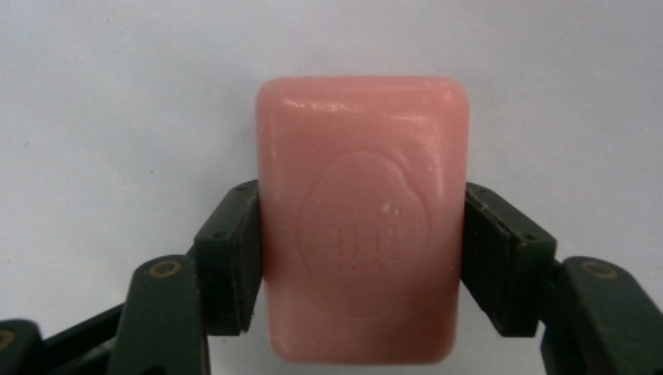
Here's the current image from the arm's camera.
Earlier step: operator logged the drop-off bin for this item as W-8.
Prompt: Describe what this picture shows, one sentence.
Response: A pink bar of soap with an embossed oval emblem sits between two dark gripper fingers over a plain whitish surface.

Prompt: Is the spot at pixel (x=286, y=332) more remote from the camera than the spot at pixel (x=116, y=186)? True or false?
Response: False

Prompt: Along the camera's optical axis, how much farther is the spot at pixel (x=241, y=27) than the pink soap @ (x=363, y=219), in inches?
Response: I'd say 1.0 inches.

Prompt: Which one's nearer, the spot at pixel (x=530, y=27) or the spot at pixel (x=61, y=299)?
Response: The spot at pixel (x=530, y=27) is nearer the lens.

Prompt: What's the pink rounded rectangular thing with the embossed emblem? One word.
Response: Soap

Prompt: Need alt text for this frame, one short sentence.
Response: Pink soap bar between the dark fingers of a robot gripper.

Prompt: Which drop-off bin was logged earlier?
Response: The logged drop-off bin was W-8.

